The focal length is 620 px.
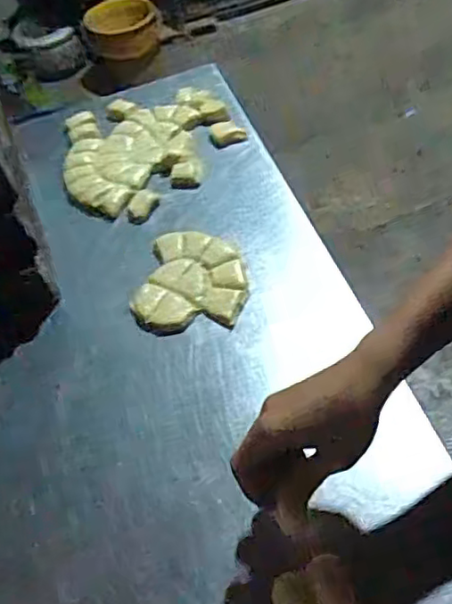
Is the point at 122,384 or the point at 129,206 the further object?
the point at 129,206

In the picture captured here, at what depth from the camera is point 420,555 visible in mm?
476

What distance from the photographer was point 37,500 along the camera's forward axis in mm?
620

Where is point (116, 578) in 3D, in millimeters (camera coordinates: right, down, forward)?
(-93, 238, 541)

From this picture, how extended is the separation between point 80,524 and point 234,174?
0.461 metres

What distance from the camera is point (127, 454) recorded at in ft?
1.992

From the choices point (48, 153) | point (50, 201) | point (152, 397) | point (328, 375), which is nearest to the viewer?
point (328, 375)

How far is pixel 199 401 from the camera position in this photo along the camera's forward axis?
0.615 m

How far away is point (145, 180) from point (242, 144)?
0.136 meters

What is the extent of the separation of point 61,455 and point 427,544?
14.14 inches

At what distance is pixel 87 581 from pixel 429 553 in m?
0.293

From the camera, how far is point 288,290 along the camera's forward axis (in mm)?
675

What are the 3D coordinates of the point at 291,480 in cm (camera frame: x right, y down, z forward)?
(4.9, 13.3, 45.5)

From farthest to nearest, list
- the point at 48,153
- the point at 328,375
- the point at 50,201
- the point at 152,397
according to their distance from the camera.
the point at 48,153
the point at 50,201
the point at 152,397
the point at 328,375

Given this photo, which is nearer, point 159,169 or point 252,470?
point 252,470

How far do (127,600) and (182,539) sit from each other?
65 millimetres

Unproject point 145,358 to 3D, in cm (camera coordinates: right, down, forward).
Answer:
(-8.0, 5.9, 65.9)

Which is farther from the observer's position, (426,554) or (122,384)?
(122,384)

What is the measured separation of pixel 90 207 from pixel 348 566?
1.770 ft

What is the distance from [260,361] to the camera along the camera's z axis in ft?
2.061

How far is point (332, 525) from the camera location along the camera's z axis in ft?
1.654

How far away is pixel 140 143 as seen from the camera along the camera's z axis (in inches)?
34.70

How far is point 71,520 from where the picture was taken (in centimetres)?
59.0
